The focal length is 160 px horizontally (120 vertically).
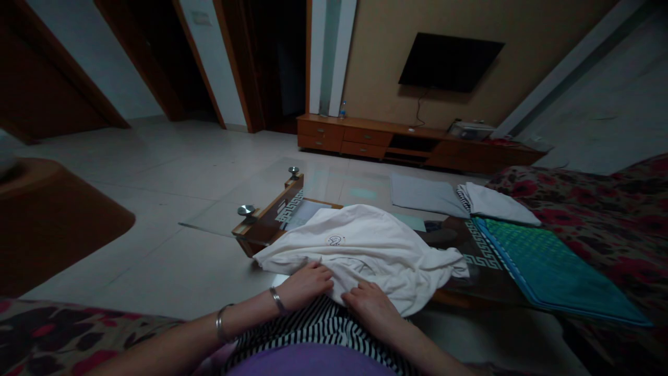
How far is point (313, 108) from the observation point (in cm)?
194.4

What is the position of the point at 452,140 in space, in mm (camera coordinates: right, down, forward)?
(1274, -778, 1784)

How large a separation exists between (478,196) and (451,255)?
0.459m

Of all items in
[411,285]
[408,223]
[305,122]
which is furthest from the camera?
[305,122]

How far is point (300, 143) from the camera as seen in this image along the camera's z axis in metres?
1.868

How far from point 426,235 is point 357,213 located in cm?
56.6

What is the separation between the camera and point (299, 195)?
0.647 metres

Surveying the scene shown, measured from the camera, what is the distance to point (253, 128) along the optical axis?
241.3cm

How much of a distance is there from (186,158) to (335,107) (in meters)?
1.772

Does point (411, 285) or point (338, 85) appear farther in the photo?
point (338, 85)

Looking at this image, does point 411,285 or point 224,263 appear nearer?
point 411,285

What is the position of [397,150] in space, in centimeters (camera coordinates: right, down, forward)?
(69.4, -65.7, 187.0)

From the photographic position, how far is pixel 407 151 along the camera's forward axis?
1863mm

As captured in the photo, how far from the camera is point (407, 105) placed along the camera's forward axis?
1.801 metres

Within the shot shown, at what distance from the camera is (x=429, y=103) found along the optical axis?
174.7cm

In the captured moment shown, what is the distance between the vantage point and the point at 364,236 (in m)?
0.450

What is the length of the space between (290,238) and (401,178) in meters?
0.647

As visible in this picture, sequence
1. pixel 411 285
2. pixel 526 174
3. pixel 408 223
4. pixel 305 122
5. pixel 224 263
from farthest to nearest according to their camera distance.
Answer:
pixel 305 122, pixel 526 174, pixel 224 263, pixel 408 223, pixel 411 285

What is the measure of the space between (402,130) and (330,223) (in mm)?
1833

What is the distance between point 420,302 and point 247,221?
58.3cm

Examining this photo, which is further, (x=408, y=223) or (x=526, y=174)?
(x=526, y=174)

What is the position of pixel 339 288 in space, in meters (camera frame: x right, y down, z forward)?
(0.007, 0.294, 0.379)

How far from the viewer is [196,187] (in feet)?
4.152
